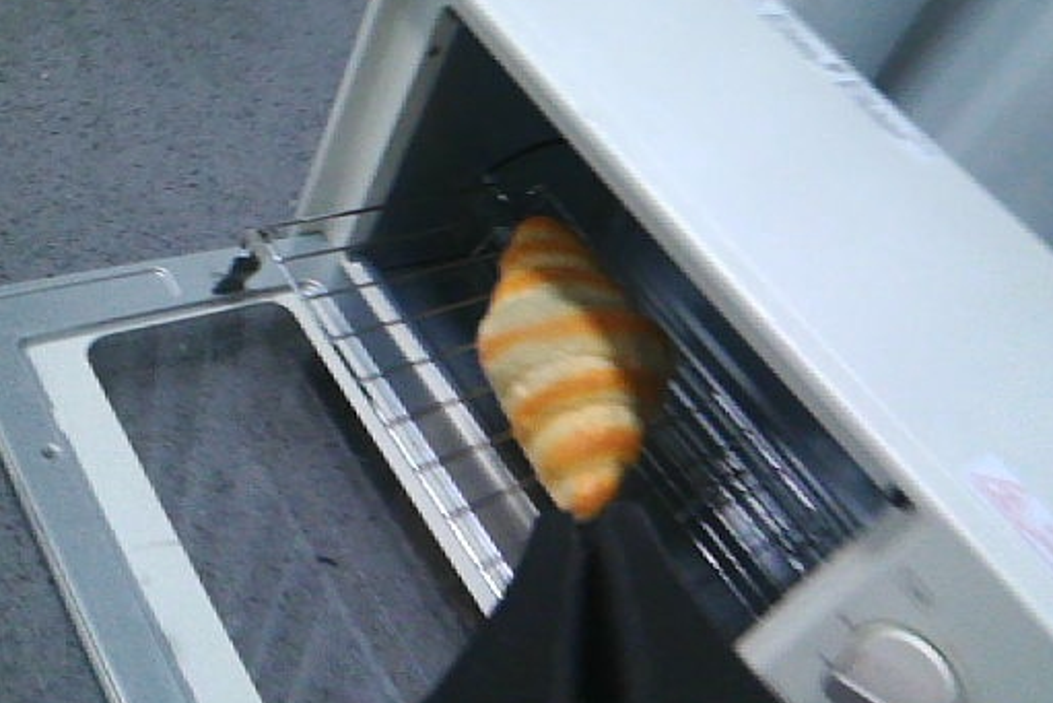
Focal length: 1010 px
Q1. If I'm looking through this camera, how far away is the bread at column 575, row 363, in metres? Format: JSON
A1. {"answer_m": 0.393}

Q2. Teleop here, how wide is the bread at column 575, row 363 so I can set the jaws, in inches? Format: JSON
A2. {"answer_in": 3.6}

